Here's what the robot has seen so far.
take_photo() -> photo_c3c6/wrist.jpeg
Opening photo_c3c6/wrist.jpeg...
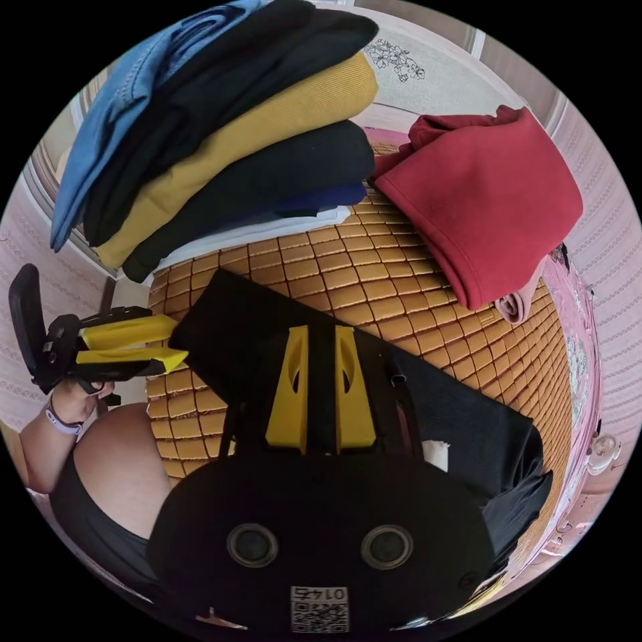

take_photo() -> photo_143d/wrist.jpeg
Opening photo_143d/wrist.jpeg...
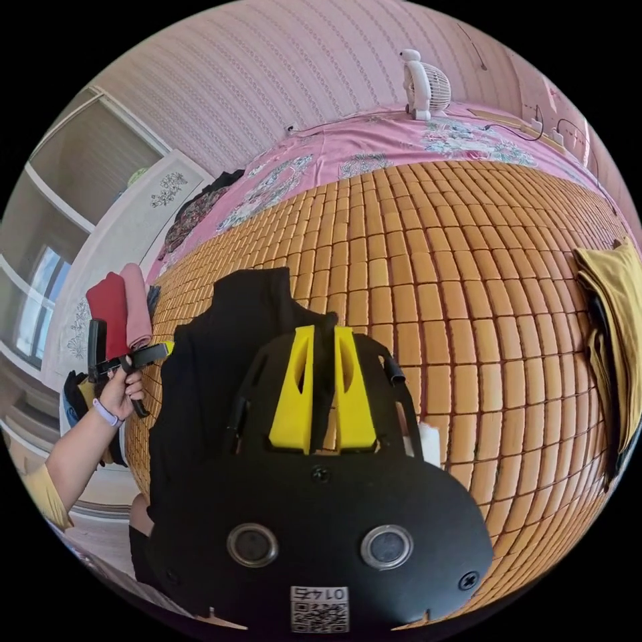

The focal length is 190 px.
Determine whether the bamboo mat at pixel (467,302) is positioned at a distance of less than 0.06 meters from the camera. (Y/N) N
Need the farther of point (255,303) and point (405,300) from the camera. Between point (255,303) and point (405,300), the greater distance from the camera belongs to point (255,303).
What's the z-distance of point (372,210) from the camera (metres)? From the viewpoint of this photo, point (372,210) is 0.222 meters away.
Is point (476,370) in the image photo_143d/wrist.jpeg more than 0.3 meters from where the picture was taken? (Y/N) N
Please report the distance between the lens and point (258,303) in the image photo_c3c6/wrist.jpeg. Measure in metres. The distance from the camera to point (258,303) in the image photo_c3c6/wrist.jpeg is 0.179 meters.
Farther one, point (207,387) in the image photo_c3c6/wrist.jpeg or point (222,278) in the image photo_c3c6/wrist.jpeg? Ranking point (207,387) in the image photo_c3c6/wrist.jpeg and point (222,278) in the image photo_c3c6/wrist.jpeg by depth, the farther comes out as point (222,278) in the image photo_c3c6/wrist.jpeg.
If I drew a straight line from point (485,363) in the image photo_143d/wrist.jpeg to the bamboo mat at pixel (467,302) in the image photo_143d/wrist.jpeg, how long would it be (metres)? Taking depth into account, point (485,363) in the image photo_143d/wrist.jpeg and the bamboo mat at pixel (467,302) in the image photo_143d/wrist.jpeg are 0.055 meters apart.
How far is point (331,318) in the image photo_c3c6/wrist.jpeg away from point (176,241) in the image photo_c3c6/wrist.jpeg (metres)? The actual distance between point (331,318) in the image photo_c3c6/wrist.jpeg and point (176,241) in the image photo_c3c6/wrist.jpeg is close to 0.200 meters.
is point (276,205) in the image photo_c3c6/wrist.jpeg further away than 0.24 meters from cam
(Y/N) N
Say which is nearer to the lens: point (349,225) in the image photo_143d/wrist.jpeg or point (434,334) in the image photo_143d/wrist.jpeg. Of point (349,225) in the image photo_143d/wrist.jpeg and point (434,334) in the image photo_143d/wrist.jpeg, the one in front from the camera's view is point (434,334) in the image photo_143d/wrist.jpeg.
